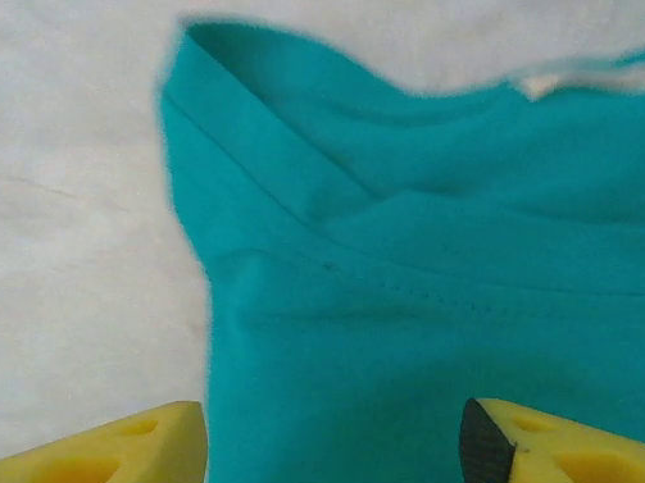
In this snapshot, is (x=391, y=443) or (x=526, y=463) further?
(x=391, y=443)

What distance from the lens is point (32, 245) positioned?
0.17m

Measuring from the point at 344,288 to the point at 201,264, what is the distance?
0.05m

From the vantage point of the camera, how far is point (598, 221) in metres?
0.13

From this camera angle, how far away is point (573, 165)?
0.13 metres

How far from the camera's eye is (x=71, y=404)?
0.561ft

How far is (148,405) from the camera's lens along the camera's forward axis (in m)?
0.17

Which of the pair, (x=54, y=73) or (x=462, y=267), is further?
(x=54, y=73)

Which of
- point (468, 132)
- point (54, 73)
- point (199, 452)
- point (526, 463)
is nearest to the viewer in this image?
point (526, 463)

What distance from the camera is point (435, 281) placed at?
0.14 metres

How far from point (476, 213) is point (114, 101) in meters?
0.12

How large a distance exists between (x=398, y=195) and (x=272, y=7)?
0.228 ft

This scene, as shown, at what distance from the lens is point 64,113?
0.548 feet

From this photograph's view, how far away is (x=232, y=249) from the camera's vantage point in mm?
155

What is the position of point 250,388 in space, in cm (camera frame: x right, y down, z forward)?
(-2.2, 4.4, 15.2)

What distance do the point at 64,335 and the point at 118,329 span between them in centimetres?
2.1

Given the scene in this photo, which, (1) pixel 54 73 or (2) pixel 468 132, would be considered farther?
(1) pixel 54 73

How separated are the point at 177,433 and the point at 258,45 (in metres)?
0.12

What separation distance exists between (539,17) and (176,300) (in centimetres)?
13.6

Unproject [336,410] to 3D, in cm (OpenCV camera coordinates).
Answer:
(0.4, 5.0, 14.8)

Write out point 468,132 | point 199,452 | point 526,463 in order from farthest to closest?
1. point 468,132
2. point 199,452
3. point 526,463

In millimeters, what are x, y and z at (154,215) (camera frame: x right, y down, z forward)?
(-54, -8, 162)

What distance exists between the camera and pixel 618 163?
0.431ft
